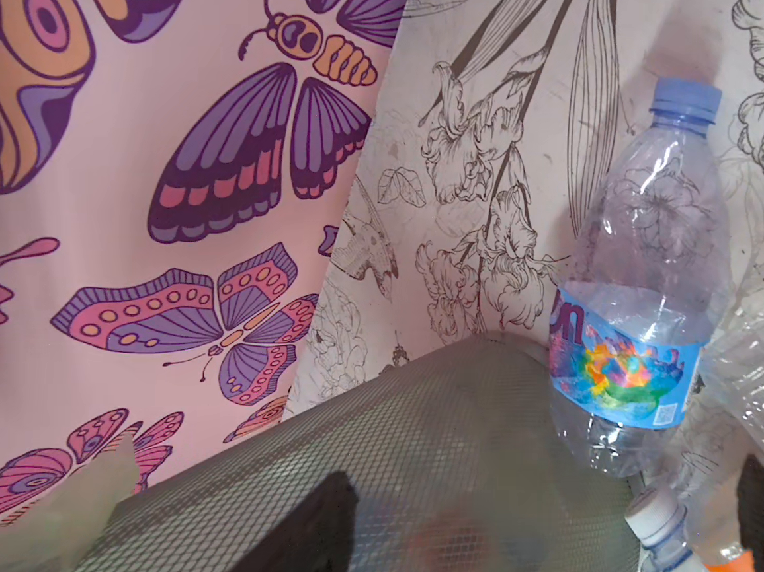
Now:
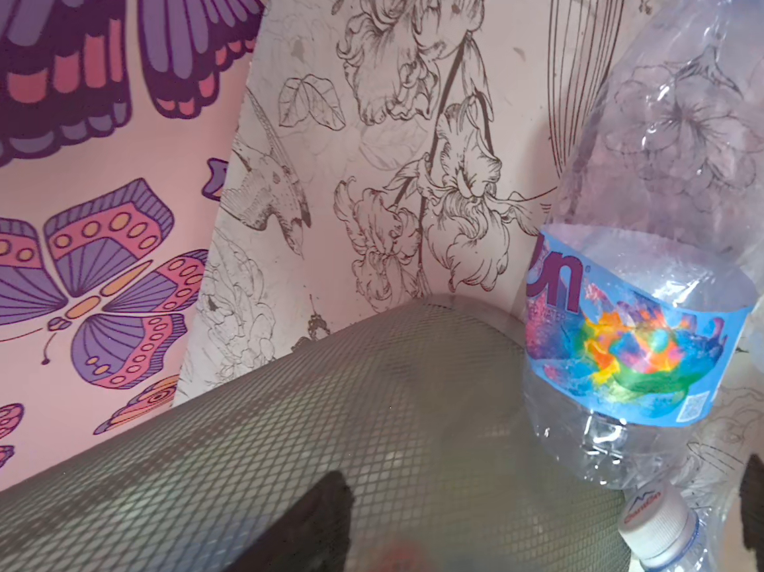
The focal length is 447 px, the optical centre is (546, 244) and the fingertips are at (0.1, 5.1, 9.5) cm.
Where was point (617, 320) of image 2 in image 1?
[605, 349]
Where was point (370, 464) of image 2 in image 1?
[439, 454]
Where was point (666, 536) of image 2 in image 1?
[658, 521]
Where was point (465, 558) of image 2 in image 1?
[506, 519]
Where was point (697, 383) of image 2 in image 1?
[665, 396]
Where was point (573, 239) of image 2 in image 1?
[581, 292]
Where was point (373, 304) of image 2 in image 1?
[442, 338]
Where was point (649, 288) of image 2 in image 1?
[626, 328]
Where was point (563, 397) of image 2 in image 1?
[573, 405]
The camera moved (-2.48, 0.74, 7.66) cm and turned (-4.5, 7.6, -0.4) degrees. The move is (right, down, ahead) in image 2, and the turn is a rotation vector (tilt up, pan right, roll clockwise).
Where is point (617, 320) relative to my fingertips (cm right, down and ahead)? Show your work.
In image 1: (605, 349)
Lens distortion: small
With the camera's turn undone = (605, 349) rotated by (4.5, -7.6, 0.4) degrees = (544, 312)
Parallax in x = 544 − 617 = -73 px
Pixels from centre = 544 − 546 = -2 px
Depth = (focal length × move right − pixels from centre × move ahead) / parallax = (447 × (-2.48) − (-2) × 7.66) / (-73) = (-1108.56 − (-15.32)) / (-73) = -1093.24 / (-73) = 15.0 cm
Right of the camera ≈ 2.3 cm
Down from the camera ≈ 2.4 cm
From the fingertips = (right, down, depth) − fingertips = (2.3, 2.4, 15.0) − (0.1, 5.1, 9.5) = (2.2, -2.7, 5.5) cm
Would closing now pinch that exact spot? no
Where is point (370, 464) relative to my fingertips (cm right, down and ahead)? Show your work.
In image 1: (439, 454)
Lens distortion: small, but non-square pixels can throw off triangulation
Depth by eye ≈ 15.3 cm
Right of the camera ≈ -6.1 cm
Down from the camera ≈ 7.0 cm
From the fingertips = (right, down, depth) − fingertips = (-6.1, 7.0, 15.3) − (0.1, 5.1, 9.5) = (-6.2, 1.9, 5.8) cm
Would closing now pinch that exact spot? no
